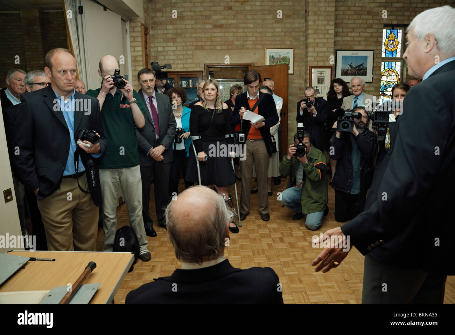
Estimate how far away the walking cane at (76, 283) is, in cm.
125.1
